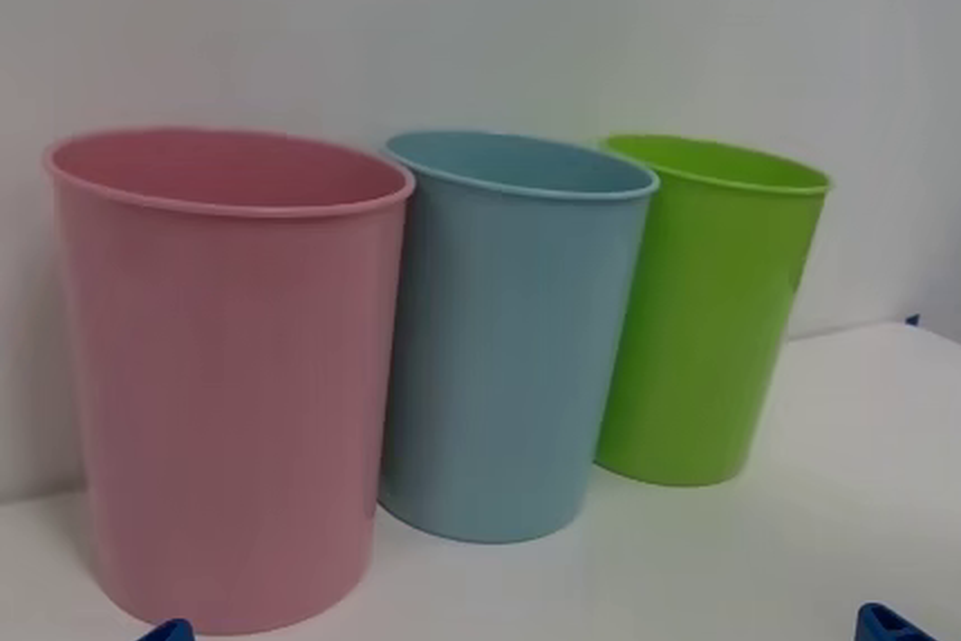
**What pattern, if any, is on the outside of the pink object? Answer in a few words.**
No pattern, plain and smooth

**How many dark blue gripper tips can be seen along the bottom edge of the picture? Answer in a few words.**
Two gripper tips

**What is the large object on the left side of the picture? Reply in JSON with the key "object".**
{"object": "bin"}

**Teleop here, how wide is the pink bin at pixel column 225, row 361 so I can set the jaws? [cm] Tell me briefly.**
Maybe 14.5 centimetres.

**Tell me how far it is between the lime green bin at pixel column 702, row 305 and the pink bin at pixel column 225, row 361. [cm] Tell me briefly.**
roughly 32.1 centimetres

